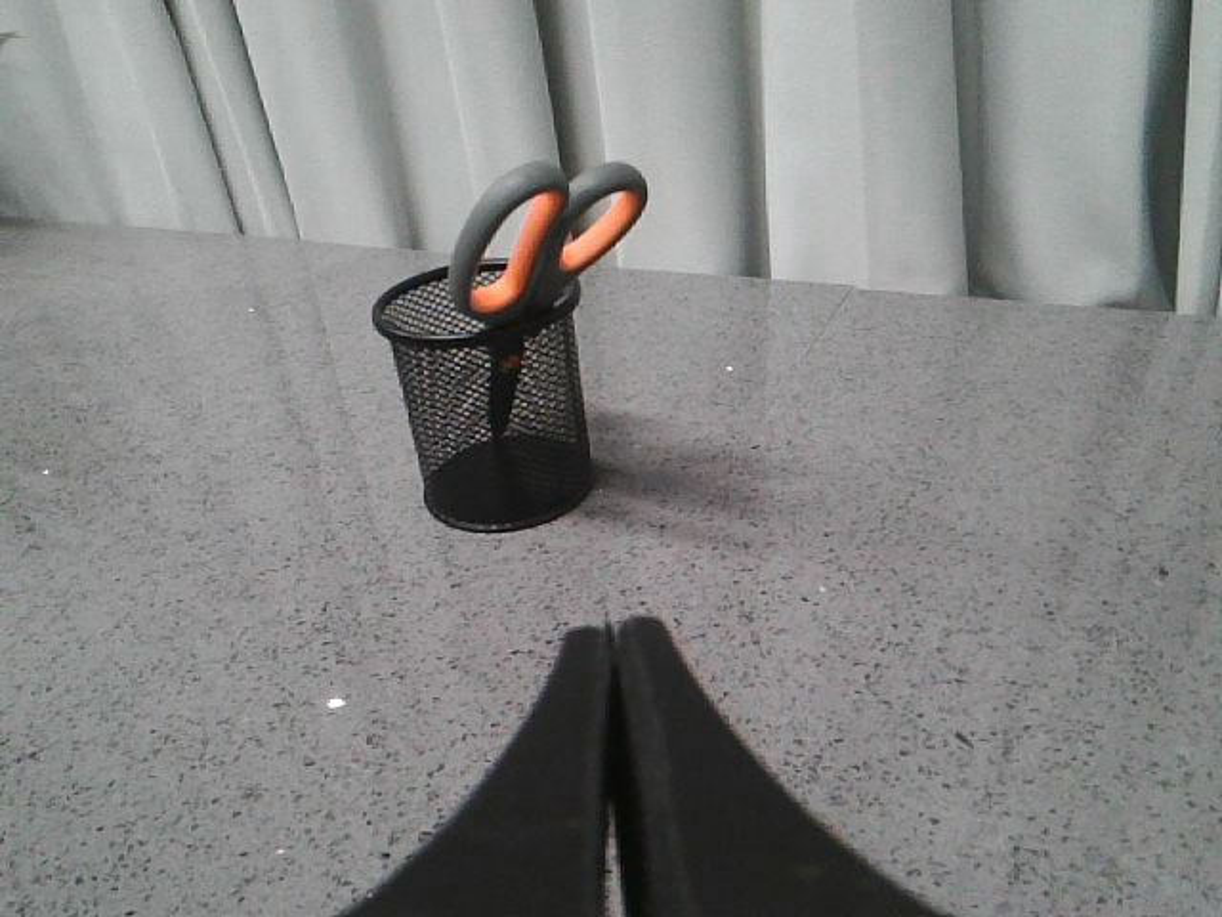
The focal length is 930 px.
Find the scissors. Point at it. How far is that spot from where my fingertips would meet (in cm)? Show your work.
Where the fingertips would meet: pixel (623, 692), depth ~ 11.7 cm
Scissors: pixel (548, 258), depth ~ 34.3 cm
Ahead = object depth - fingertip depth = 34.3 - 11.7 = 22.6 cm
Right of the fingertips ~ -2.6 cm
Down from the fingertips ~ -9.8 cm
Total distance = sqrt(ahead**2 + right**2 + down**2) = sqrt(22.6**2 + (-2.6)**2 + (-9.8)**2) = 24.8 cm
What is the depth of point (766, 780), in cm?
7.8
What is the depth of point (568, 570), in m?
0.39
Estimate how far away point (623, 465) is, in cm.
45.3
